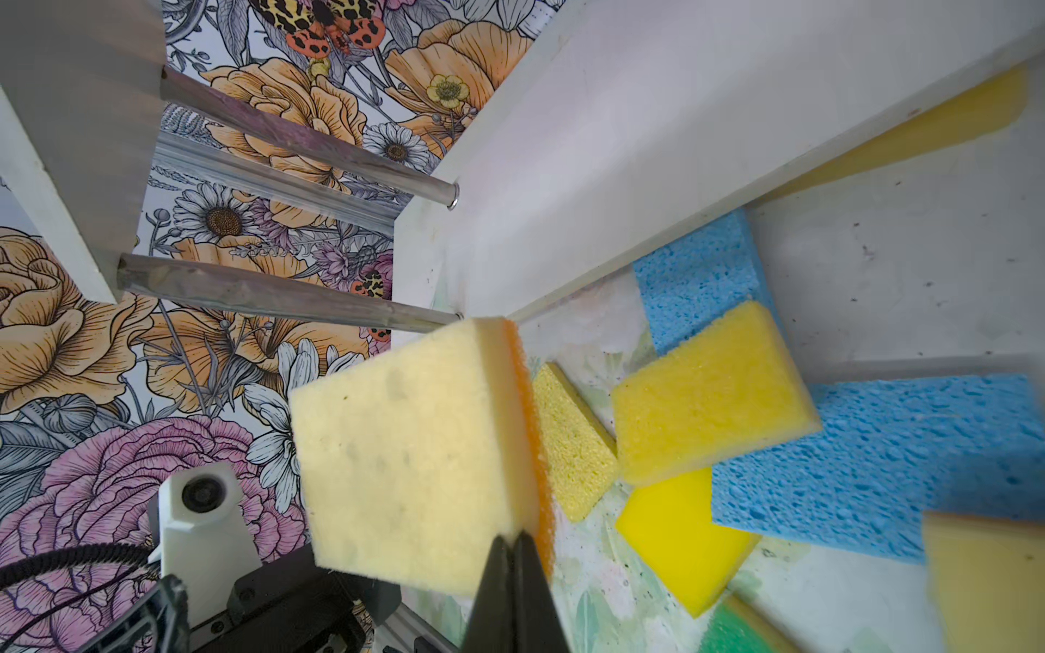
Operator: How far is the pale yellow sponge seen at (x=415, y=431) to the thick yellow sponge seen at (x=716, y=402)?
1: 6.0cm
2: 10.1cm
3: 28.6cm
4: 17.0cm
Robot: 4: 17.0cm
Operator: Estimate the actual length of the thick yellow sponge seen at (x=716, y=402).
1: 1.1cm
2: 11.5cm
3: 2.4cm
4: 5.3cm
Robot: 2: 11.5cm
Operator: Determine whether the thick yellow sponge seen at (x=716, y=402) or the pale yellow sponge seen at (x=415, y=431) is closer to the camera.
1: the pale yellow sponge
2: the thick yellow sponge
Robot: 1: the pale yellow sponge
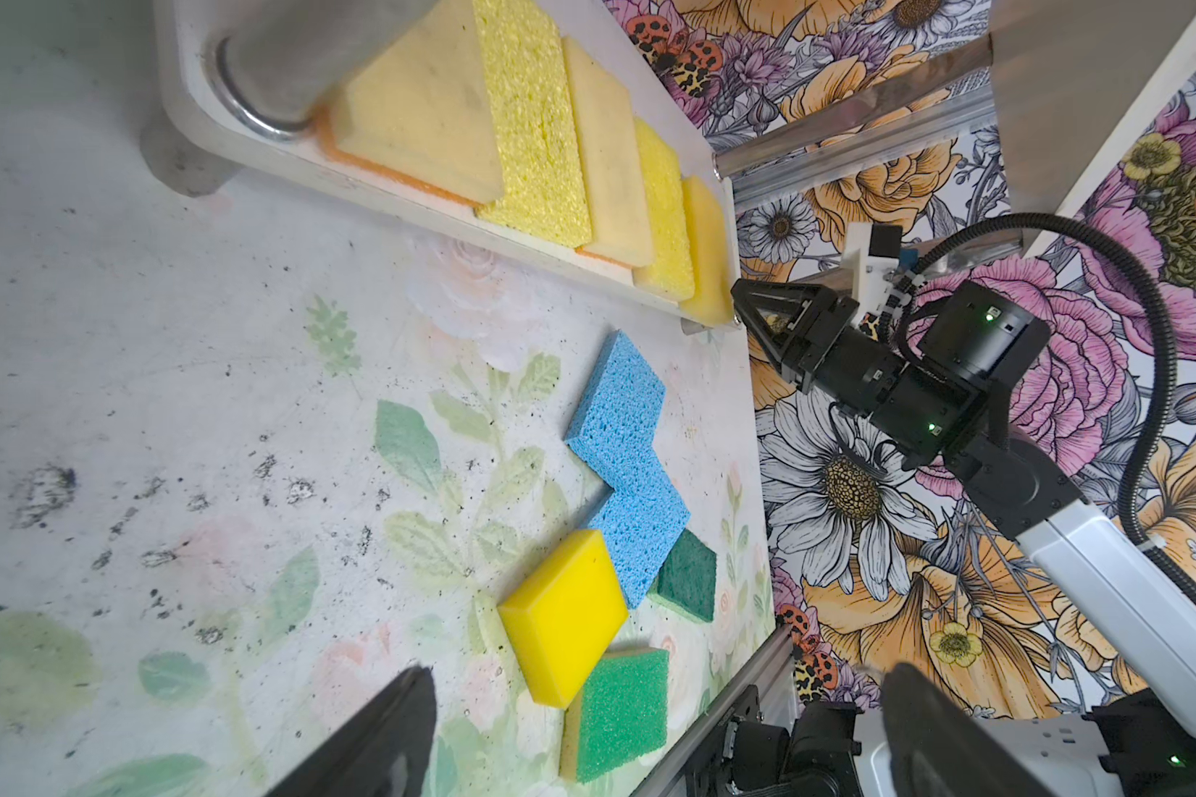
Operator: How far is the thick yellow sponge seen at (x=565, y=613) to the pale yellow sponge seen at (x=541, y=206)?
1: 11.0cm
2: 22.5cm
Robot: 2: 22.5cm
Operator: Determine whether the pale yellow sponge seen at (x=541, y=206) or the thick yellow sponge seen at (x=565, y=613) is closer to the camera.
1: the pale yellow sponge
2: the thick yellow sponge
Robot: 1: the pale yellow sponge
